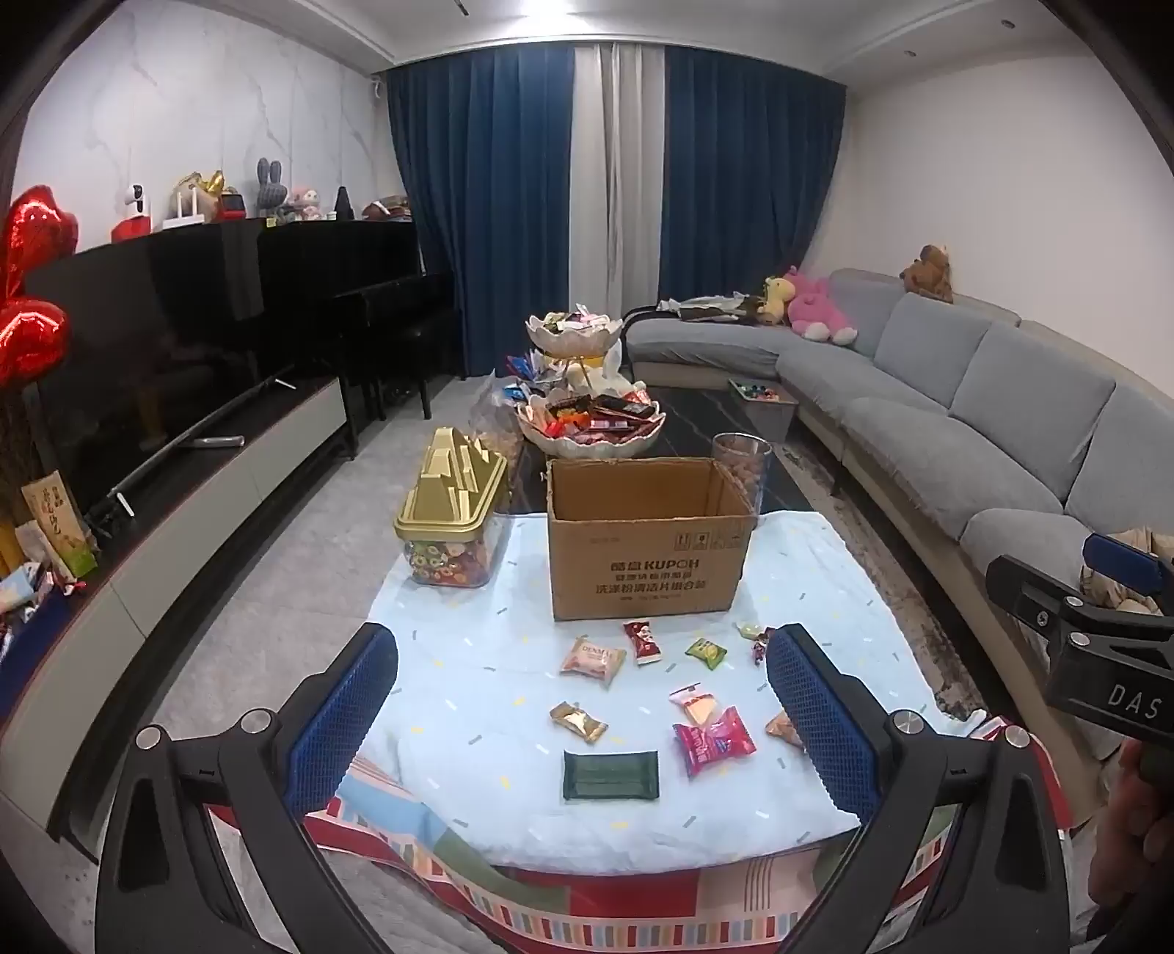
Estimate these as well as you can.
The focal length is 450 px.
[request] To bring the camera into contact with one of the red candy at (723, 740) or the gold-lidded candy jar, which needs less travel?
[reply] the red candy
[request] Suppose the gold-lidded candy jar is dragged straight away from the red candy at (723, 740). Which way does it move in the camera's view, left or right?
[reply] left
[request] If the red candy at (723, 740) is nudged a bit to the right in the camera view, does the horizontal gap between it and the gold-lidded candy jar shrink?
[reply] no
